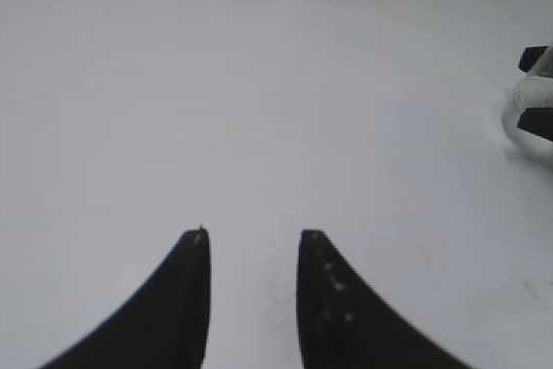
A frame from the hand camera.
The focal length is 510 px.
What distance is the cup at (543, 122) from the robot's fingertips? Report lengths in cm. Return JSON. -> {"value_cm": 33.3}
